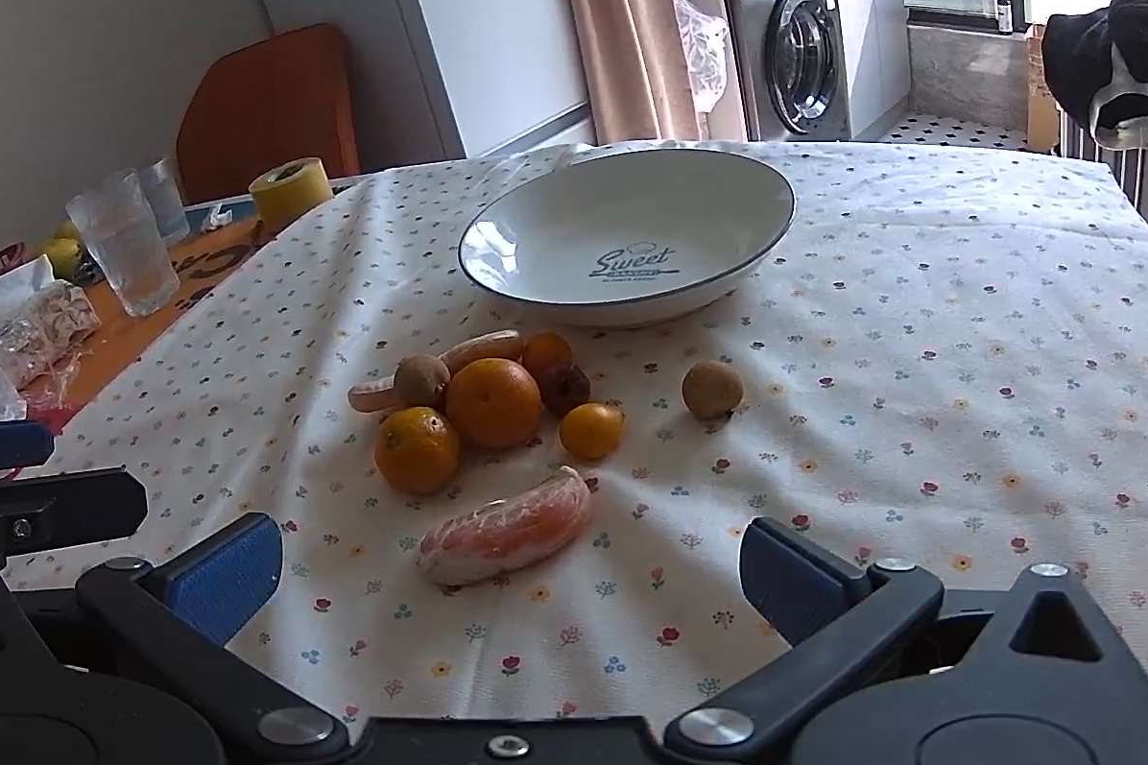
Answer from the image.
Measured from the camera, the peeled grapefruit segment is 10.6 in away.
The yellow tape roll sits 26.6 in from the camera.
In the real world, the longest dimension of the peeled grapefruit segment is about 2.9 in.
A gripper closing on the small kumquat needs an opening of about 1.2 in.
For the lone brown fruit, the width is 1.1 in.
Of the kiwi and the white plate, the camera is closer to the kiwi.
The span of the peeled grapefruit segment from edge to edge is 1.1 in.
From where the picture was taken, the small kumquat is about 12.2 in away.
